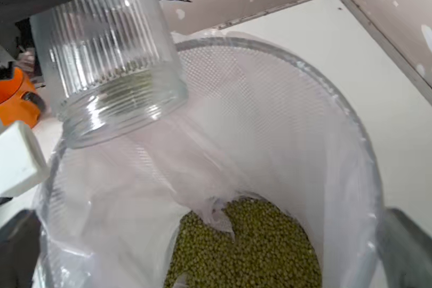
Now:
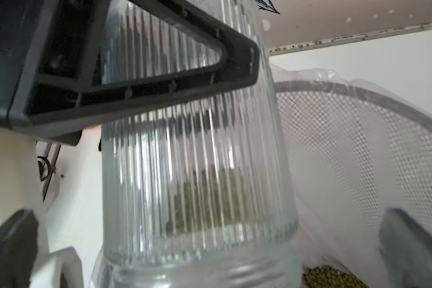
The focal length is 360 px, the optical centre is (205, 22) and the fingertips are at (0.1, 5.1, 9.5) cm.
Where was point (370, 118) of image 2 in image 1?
[244, 59]
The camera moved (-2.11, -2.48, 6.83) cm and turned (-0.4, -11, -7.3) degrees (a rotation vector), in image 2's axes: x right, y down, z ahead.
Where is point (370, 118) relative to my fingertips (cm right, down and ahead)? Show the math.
Match in image 1: (244, 59)
Lens distortion: small
With the camera's turn undone = (244, 59) rotated by (0.4, 11, 7.3) degrees = (311, 67)
Disparity in x = 311 − 370 = -59 px
Pixels from centre = 311 − 205 = 106 px
Depth = (focal length × move right − pixels from centre × move ahead) ÷ disparity = (360 × (-2.11) − 106 × 6.83) ÷ (-59) = (-759.6 − 723.98) ÷ (-59) = -1483.58 ÷ (-59) = 25.1 cm
Right of the camera ≈ 11.6 cm
Down from the camera ≈ 6.3 cm
From the fingertips = (right, down, depth) − fingertips = (11.6, 6.3, 25.1) − (0.1, 5.1, 9.5) = (11.5, 1.2, 15.6) cm
If I closed now, would that point be between the fingertips? no
